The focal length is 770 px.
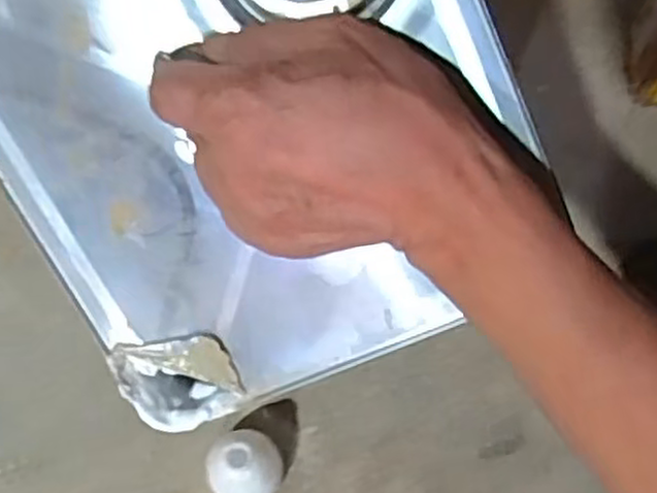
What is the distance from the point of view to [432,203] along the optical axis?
0.289m

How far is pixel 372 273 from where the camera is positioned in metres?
0.371

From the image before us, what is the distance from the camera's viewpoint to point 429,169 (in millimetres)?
285

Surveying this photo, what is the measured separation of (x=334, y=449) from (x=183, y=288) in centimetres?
34.5

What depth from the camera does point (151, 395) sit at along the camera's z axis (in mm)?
412

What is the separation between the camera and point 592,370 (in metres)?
0.280

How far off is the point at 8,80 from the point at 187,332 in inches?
5.68

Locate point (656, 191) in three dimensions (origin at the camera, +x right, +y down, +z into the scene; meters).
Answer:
(0.341, -0.055, 0.804)

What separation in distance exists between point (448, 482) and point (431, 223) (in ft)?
1.436

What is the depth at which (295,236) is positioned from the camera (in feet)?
1.033

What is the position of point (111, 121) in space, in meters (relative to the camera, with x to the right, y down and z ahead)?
(-0.100, -0.057, 0.364)

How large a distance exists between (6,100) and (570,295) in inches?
10.58

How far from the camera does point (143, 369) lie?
16.09 inches

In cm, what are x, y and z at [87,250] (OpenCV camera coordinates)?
(-12.0, 0.3, 38.7)

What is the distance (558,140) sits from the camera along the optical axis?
0.836 m

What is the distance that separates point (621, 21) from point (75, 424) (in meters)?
0.750

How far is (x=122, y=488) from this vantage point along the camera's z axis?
658 millimetres

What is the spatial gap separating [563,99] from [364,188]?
62.1 centimetres

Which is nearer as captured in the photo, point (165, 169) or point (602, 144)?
point (165, 169)

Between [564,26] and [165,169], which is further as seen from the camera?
[564,26]
